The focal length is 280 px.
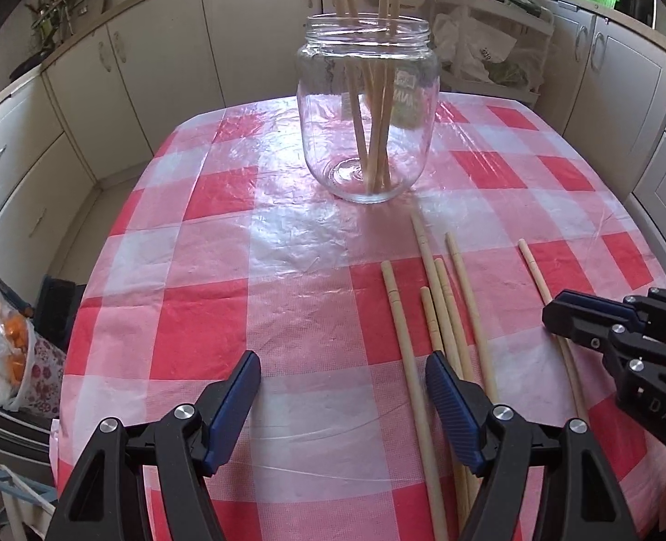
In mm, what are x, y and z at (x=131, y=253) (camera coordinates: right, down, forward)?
(-145, -14, 168)

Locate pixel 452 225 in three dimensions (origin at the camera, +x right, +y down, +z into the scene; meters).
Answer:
(0.076, -0.029, 0.170)

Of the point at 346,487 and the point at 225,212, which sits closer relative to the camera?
the point at 346,487

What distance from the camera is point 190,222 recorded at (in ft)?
0.597

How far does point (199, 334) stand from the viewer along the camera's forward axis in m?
0.133

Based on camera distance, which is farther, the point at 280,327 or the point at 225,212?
the point at 225,212

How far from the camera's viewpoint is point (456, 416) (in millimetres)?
78

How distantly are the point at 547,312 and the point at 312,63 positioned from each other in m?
0.177

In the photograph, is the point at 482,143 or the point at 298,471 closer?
the point at 298,471

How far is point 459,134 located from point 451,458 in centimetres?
27.3

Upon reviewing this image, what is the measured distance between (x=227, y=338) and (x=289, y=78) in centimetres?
97.2

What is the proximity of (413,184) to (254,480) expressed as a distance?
0.655 feet

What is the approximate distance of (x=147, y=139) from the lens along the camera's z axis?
878mm

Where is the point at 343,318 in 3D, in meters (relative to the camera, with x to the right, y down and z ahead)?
(0.005, 0.023, 0.136)

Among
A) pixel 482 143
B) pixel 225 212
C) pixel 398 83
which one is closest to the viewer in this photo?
pixel 398 83

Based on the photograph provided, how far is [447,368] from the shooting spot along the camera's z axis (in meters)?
0.098

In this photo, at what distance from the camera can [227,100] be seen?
2.754ft

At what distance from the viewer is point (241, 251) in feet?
0.538

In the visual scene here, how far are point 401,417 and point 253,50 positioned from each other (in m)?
1.025

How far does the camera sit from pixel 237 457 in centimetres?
9.7

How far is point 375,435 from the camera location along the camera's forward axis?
0.102m

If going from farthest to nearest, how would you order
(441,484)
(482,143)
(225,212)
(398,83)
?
1. (482,143)
2. (225,212)
3. (398,83)
4. (441,484)

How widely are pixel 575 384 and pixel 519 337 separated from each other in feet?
0.153
